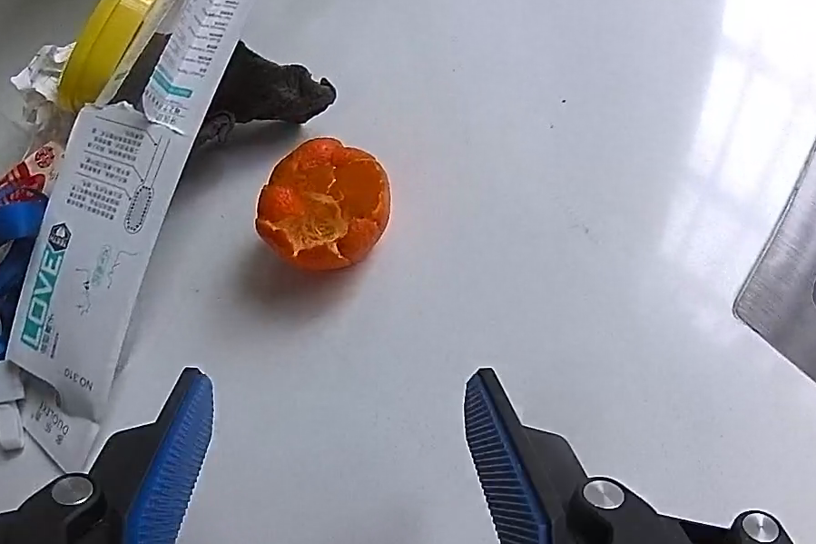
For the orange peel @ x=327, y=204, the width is 4.2 cm.
